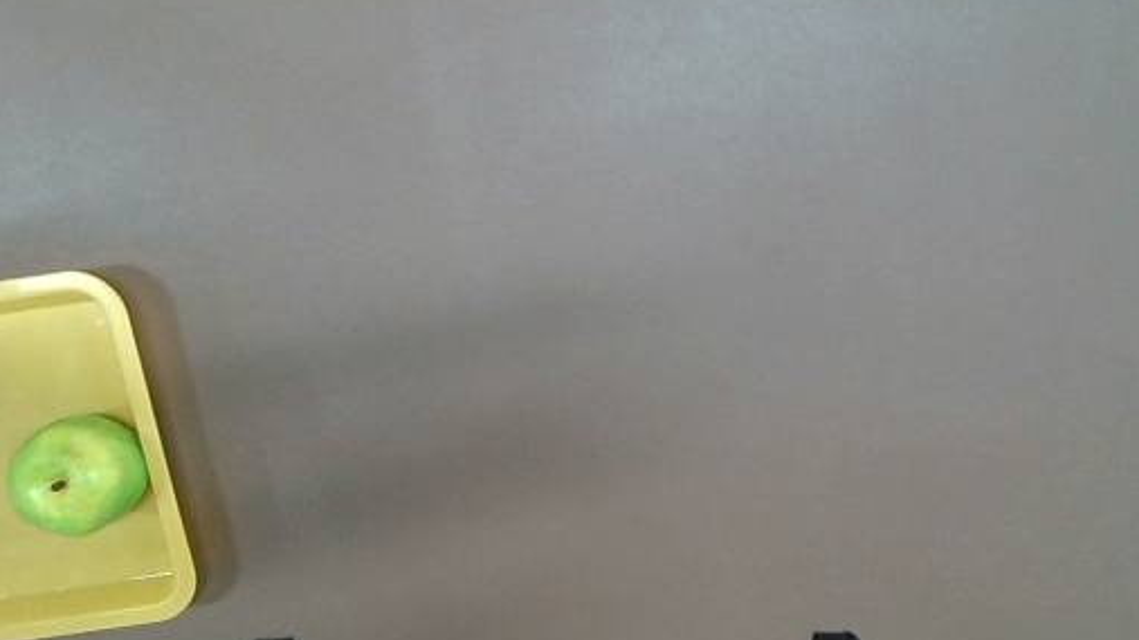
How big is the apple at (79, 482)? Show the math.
Real span ≈ 7.7 cm
Opposite edges: (59, 422), (95, 531)
Apparent span = √((95 − 59)² + (531 − 422)²) = 115 px
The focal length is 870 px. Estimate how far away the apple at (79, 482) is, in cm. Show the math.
Distance from the camera = focal length × real span / apparent span = 870 × 7.7 / 115 = 58.3 cm
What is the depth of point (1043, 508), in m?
0.645
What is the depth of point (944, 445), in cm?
63.6
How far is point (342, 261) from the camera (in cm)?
61.3
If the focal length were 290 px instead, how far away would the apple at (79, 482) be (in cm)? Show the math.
Distance from the camera = focal length × real span / apparent span = 290 × 7.7 / 115 = 19.4 cm
